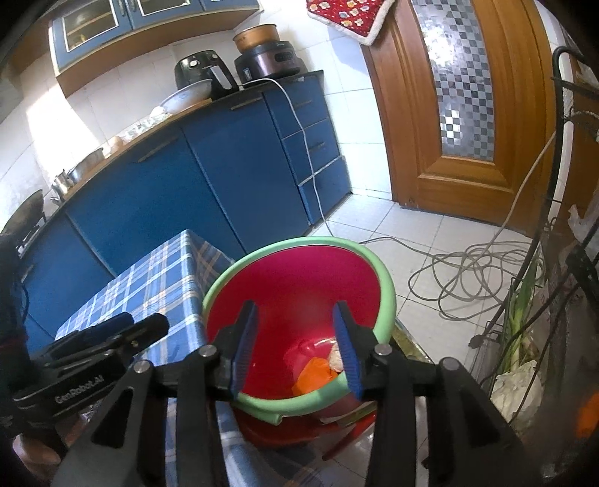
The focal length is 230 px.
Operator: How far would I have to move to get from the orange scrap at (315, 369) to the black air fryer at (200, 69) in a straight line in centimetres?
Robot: 113.0 cm
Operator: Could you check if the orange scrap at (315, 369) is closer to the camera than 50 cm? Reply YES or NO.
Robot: YES
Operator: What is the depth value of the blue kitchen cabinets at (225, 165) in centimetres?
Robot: 77.9 cm
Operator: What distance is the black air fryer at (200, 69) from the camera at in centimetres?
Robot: 69.8 cm
